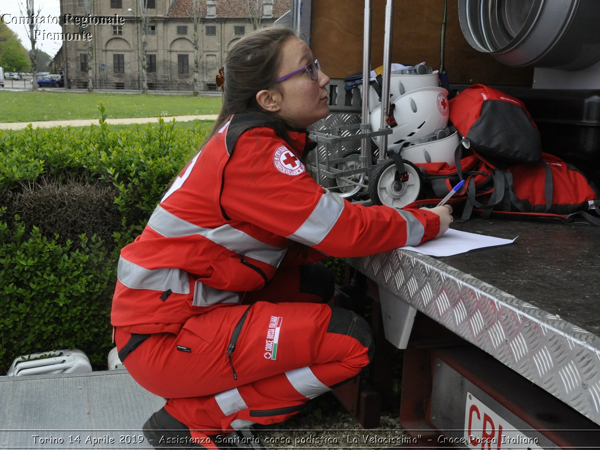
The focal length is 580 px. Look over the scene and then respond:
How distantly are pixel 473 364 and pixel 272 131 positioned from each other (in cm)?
112

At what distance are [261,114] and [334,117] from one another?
3.60ft

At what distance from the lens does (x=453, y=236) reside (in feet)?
7.42

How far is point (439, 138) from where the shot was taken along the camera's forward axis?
2.69 m

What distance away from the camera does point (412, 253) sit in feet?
6.60

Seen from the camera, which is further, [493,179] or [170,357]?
[493,179]

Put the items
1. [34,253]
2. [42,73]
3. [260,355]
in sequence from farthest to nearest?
[42,73] > [34,253] > [260,355]

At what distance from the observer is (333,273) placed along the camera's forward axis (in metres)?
3.53

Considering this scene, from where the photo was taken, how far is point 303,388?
210cm

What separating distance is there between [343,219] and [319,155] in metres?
1.16

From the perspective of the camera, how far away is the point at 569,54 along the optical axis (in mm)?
2775

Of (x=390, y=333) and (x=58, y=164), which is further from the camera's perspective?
(x=58, y=164)

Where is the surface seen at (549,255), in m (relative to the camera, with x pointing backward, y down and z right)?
(-2.05, 0.11, 0.88)

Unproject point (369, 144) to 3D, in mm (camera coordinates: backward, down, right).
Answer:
(-2616, -365, 315)

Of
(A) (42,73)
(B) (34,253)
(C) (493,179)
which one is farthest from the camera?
(A) (42,73)

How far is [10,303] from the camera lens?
3155mm

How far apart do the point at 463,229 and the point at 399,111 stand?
27.8 inches

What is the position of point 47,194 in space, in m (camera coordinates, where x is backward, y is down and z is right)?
(-3.21, -0.17, -1.42)

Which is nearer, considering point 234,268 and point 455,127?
point 234,268

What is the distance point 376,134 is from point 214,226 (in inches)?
35.1

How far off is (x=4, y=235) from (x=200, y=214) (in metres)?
1.64

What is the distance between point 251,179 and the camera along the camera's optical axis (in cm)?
194

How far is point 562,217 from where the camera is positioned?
2.51 m
